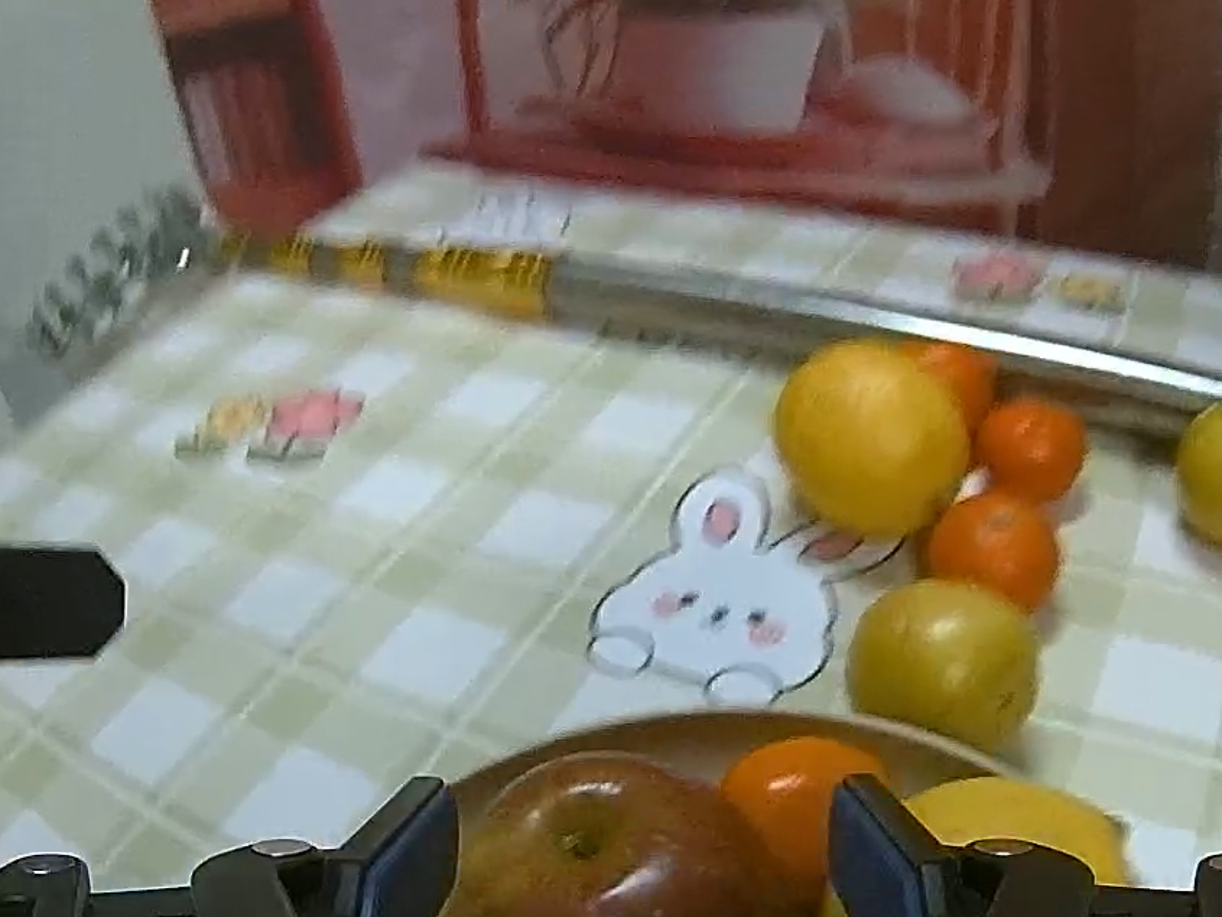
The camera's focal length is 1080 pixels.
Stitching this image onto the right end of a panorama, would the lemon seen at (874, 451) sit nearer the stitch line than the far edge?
no
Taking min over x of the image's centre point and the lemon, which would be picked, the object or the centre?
the centre
